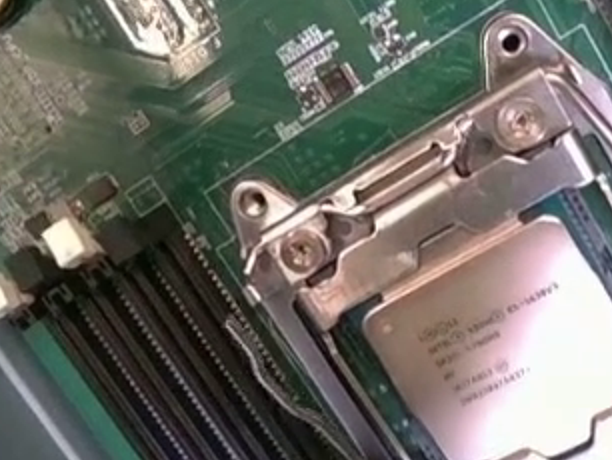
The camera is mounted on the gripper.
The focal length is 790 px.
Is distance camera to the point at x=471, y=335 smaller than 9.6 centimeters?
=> No.
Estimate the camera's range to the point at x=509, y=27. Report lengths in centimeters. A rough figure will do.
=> The depth is 14 centimeters.
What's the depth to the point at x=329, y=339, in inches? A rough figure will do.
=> Depth: 6 inches.
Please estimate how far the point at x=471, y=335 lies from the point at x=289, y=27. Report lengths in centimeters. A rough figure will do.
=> Just about 7 centimeters.
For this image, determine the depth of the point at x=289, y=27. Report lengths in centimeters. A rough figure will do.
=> Estimated at 15 centimeters.
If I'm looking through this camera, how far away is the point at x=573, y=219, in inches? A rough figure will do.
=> It's 6 inches away.
